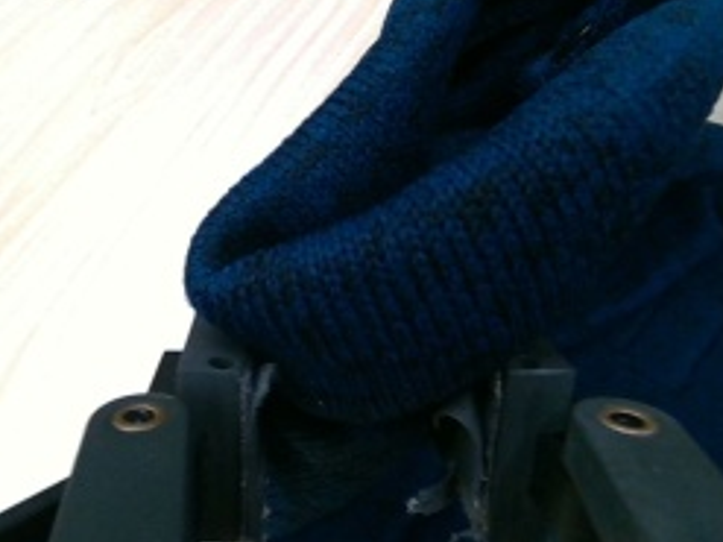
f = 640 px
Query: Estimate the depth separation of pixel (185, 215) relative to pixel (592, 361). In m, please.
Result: My estimate is 0.05 m.
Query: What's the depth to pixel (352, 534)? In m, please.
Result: Roughly 0.17 m from the viewpoint.
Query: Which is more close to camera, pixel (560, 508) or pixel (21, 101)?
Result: Pixel (560, 508) is nearer.
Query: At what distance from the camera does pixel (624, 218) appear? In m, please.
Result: Depth: 0.08 m.
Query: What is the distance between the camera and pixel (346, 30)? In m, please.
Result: It's 0.30 m away.
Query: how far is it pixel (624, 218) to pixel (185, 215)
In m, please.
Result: 0.20 m
